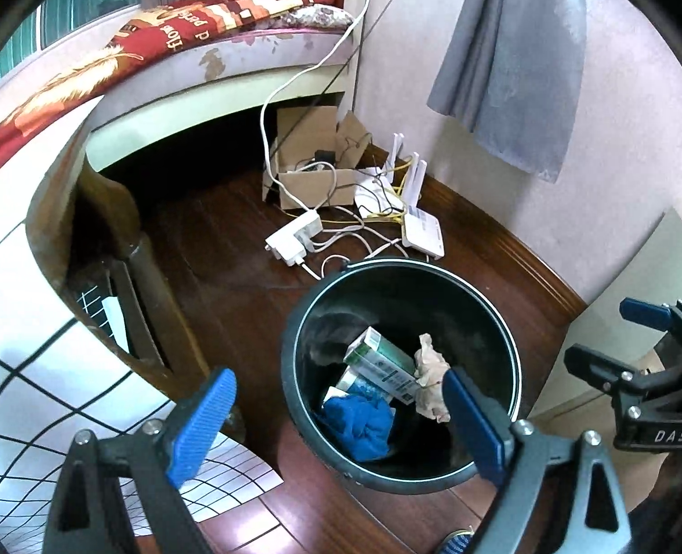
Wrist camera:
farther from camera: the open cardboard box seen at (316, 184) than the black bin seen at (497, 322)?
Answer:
Yes
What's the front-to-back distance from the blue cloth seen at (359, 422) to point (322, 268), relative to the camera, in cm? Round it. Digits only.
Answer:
27
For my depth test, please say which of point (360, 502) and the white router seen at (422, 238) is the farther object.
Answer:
white router seen at (422, 238)
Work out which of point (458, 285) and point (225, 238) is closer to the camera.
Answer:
point (458, 285)
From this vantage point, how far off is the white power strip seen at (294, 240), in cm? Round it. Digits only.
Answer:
58
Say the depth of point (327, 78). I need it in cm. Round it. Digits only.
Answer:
67
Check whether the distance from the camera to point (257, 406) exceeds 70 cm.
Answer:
No
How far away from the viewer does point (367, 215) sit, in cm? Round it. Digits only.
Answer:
70
